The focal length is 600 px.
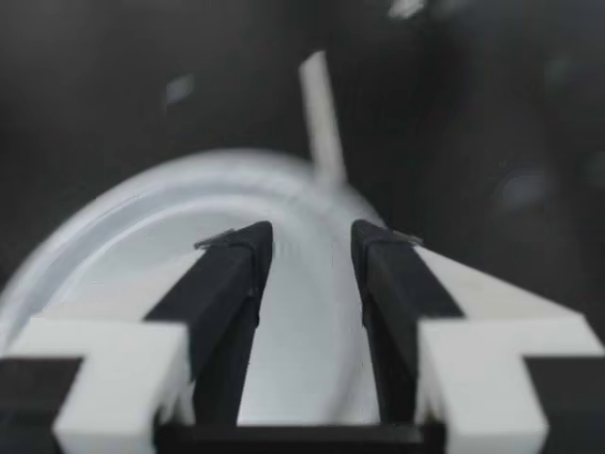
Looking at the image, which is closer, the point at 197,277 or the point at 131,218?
the point at 197,277

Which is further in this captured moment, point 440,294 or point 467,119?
point 467,119

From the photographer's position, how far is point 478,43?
1.371 feet

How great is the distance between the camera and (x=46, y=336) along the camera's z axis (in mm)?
66

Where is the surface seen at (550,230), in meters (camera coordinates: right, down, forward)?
(0.139, -0.003, 0.333)

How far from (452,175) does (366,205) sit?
55mm

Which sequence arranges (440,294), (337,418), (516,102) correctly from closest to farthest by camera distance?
(440,294)
(337,418)
(516,102)

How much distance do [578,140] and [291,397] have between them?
225 millimetres

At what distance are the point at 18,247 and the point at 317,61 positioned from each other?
254 millimetres

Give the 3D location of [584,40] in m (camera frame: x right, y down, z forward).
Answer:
(0.188, -0.129, 0.396)

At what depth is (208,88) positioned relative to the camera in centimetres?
46.3

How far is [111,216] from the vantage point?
1.331 ft

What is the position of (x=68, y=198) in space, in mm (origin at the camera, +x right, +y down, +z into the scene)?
(-168, -27, 438)

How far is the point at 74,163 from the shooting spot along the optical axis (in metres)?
0.46

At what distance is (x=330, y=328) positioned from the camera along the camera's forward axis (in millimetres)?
332

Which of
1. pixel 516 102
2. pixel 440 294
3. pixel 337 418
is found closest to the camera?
pixel 440 294

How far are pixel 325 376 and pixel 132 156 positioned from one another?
228mm

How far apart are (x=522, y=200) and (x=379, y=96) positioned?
0.12 meters

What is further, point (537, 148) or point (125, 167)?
point (125, 167)

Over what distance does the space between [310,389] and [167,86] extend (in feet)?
0.91

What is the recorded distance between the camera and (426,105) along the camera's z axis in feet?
1.31

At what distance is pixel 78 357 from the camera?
6.2cm

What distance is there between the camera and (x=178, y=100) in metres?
0.46
